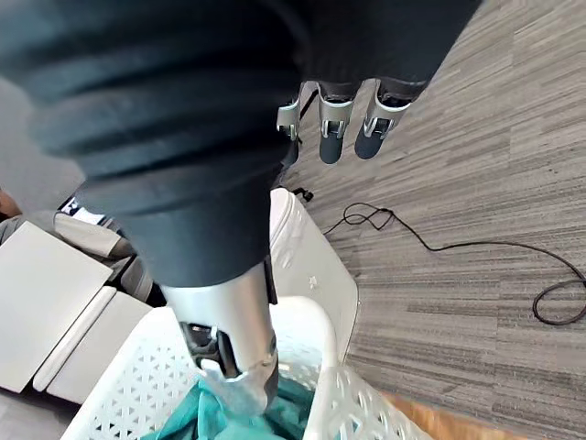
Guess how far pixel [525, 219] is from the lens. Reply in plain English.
I'd estimate 26.1 inches.
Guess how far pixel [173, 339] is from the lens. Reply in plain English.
I'd estimate 10.2 inches.
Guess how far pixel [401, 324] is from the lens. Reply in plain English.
I'd estimate 28.6 inches.
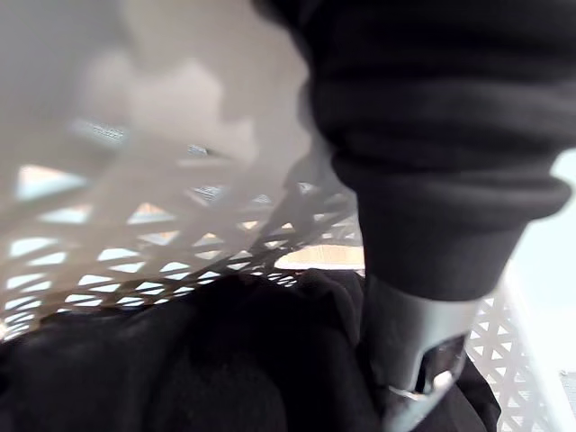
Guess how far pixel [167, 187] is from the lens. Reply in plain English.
I'd estimate 2.6 inches.
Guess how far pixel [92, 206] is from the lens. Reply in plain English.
I'd estimate 2.6 inches.
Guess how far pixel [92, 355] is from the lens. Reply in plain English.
I'd estimate 2.3 inches.
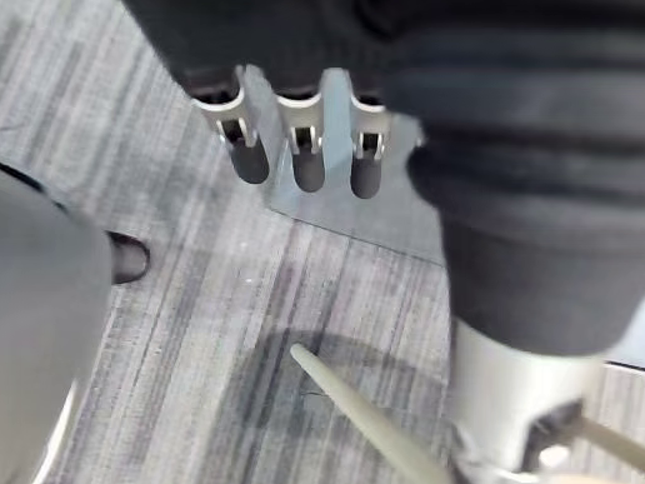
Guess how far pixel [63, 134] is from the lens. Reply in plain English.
I'd estimate 20.5 inches.
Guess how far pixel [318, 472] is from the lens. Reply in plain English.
I'd estimate 23.3 inches.
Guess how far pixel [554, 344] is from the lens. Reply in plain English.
I'd estimate 2.6 inches.
